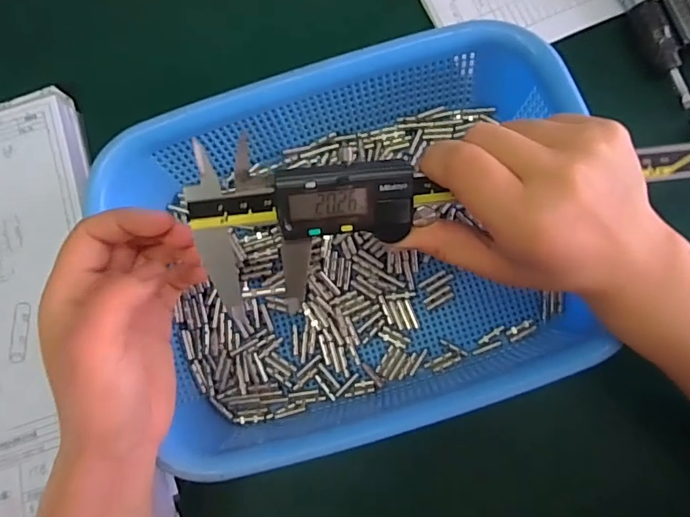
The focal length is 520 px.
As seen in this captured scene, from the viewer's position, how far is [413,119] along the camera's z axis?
1.194 feet

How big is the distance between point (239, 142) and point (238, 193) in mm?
134

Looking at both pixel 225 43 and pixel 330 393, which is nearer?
pixel 330 393

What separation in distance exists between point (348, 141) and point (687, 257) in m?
0.222

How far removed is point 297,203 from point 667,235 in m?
0.168

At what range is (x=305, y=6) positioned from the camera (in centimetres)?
70.8

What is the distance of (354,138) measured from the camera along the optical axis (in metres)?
0.368

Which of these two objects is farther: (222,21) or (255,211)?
(222,21)

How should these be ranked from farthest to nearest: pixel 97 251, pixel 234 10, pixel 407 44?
pixel 234 10 → pixel 407 44 → pixel 97 251

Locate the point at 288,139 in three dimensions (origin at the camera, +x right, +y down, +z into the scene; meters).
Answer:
(-0.038, -0.081, 0.362)

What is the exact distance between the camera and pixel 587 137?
0.208 meters

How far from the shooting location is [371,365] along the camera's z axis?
33.9 centimetres

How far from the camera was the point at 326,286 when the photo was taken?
13.83 inches

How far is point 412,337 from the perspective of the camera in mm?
340

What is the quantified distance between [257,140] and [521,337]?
215 millimetres

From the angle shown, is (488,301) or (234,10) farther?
(234,10)

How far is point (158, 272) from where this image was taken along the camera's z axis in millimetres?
255

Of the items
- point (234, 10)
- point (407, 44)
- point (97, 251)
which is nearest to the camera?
point (97, 251)

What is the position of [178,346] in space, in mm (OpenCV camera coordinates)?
(-108, 57, 348)

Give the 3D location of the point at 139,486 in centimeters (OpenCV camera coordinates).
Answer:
(-10.0, 11.2, 26.1)

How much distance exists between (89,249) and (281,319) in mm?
133

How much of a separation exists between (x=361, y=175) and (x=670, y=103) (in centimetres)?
26.4

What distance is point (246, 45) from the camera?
2.344ft
